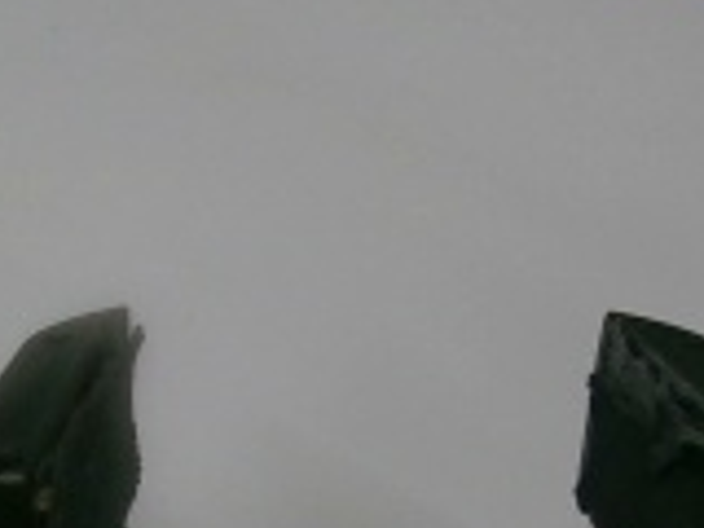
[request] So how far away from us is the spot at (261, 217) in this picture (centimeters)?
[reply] 24.6 centimeters
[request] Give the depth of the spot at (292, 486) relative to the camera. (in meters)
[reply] 0.188 meters
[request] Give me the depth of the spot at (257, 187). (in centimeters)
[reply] 25.5 centimeters
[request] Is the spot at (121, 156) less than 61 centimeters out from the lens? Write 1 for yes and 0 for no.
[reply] 1
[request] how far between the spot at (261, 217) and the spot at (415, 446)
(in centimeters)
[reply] 7.7 centimeters
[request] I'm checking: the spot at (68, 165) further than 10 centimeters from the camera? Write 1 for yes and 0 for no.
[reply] 1
